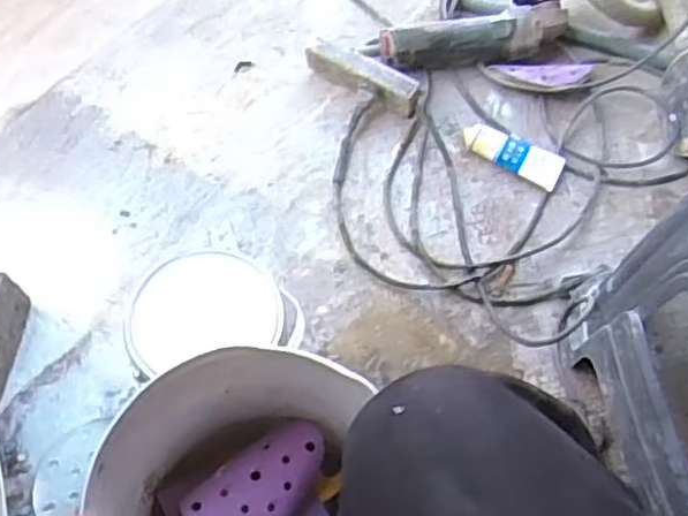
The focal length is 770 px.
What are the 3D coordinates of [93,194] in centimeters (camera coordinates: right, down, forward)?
(-32.9, -8.4, 102.1)

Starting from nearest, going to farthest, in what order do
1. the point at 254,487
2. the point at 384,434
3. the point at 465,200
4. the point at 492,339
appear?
the point at 384,434, the point at 254,487, the point at 492,339, the point at 465,200

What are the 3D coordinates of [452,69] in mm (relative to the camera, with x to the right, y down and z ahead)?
(158, -275, 1129)

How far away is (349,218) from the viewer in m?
1.00

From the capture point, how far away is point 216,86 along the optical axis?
3.661ft

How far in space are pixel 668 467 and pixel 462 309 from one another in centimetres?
30.8

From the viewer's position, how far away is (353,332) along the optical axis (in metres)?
0.93

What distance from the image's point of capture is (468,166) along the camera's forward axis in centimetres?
104.6

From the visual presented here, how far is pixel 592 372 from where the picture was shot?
861mm

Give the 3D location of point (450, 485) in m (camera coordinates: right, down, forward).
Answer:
(0.060, 0.128, 0.435)

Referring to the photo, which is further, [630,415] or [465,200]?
[465,200]

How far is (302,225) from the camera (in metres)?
1.00

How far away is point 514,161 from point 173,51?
0.52 metres

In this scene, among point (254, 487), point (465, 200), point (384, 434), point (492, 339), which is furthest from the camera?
point (465, 200)

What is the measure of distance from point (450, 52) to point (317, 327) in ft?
1.48

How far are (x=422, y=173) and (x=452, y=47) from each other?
0.651ft

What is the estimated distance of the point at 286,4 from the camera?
1.20 m

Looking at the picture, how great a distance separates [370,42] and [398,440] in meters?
0.81

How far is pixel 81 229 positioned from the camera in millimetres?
996

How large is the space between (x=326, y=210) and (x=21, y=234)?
0.39 metres

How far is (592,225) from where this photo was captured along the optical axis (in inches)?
39.95

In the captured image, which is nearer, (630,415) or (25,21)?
(630,415)

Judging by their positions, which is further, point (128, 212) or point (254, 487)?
point (128, 212)
